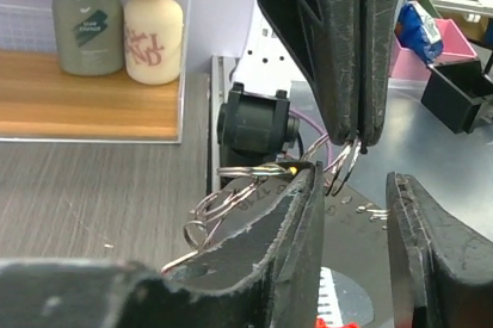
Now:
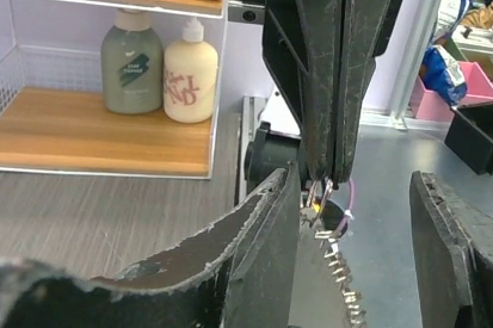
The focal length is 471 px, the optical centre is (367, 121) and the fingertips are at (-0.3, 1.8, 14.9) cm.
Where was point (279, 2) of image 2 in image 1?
out of view
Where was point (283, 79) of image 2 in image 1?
[285, 30]
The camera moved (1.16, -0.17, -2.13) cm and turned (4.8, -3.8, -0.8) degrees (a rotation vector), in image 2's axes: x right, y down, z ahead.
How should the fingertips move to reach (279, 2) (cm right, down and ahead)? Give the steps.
In image 1: out of view, so can't triangulate
Depth ≈ 19.3 cm
Right of the camera = (x - centre x) · depth / focal length = (279 - 367) · 19.3 / 471 = -3.6 cm
Down from the camera = (y - centre y) · depth / focal length = (2 - 121) · 19.3 / 471 = -4.9 cm
From the fingertips = (right, down, depth) - fingertips = (-3.6, -4.9, 19.3) - (-0.3, 1.8, 14.9) = (-3.3, -6.7, 4.4) cm
Would closing now pinch that exact spot? no
